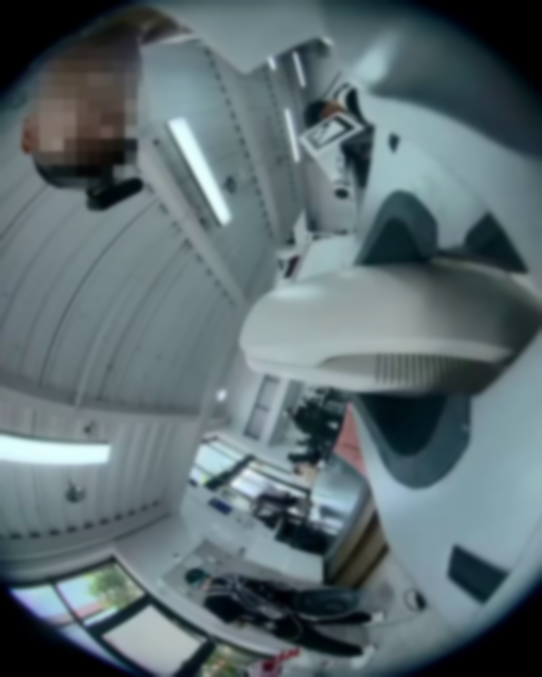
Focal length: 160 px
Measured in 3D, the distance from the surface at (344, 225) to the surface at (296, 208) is 7.3 feet.
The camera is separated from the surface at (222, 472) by 12.8 feet.
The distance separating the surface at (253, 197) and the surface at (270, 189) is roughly 1.3 feet.
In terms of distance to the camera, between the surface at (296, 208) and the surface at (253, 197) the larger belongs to the surface at (296, 208).
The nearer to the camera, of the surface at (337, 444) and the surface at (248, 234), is the surface at (337, 444).
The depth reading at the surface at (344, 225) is 15.2 feet.
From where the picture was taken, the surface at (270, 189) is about 7.6 feet away.
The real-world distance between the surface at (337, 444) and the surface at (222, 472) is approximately 14.2 feet.
